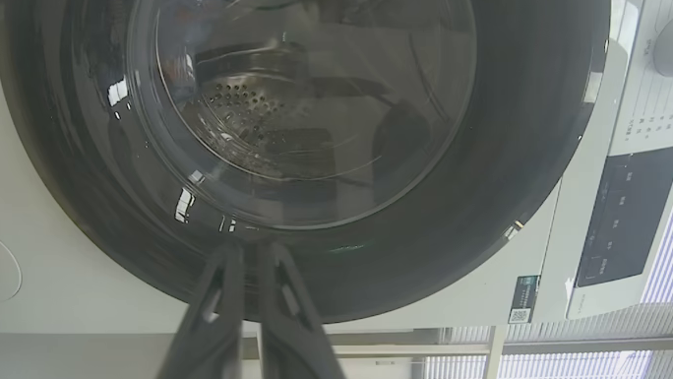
Between the spot at pixel (59, 94) and the spot at pixel (173, 260), the more distant from the lens is the spot at pixel (173, 260).
Between the spot at pixel (642, 224) and the spot at pixel (545, 157), the more distant from the lens is the spot at pixel (642, 224).
Between the spot at pixel (547, 317) and the spot at pixel (338, 138), the more distant from the lens is the spot at pixel (547, 317).
The distance separating the spot at pixel (642, 224) and the spot at pixel (173, 260) is roughly 45.9 cm.
